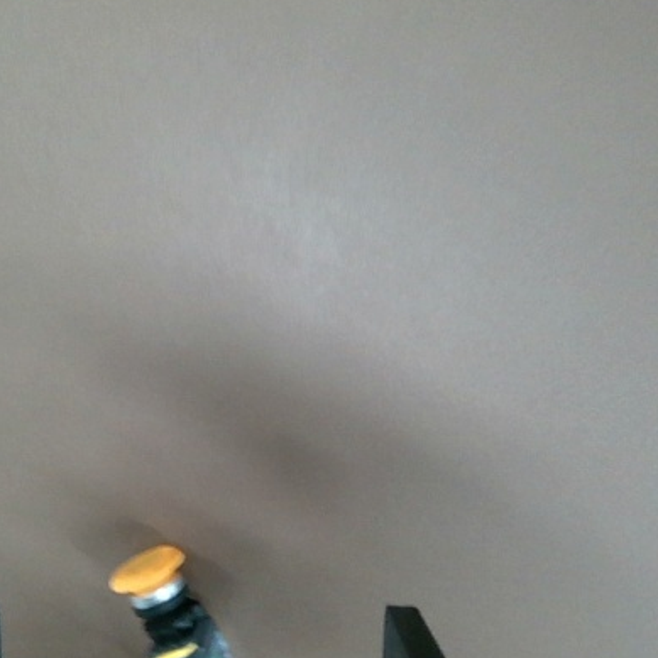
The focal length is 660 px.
Is the target, the button seen at <171, 625>, left or right of where the fingers are?
left
what depth is the button seen at <171, 625> at
I need it in cm. Digits only.
31.9
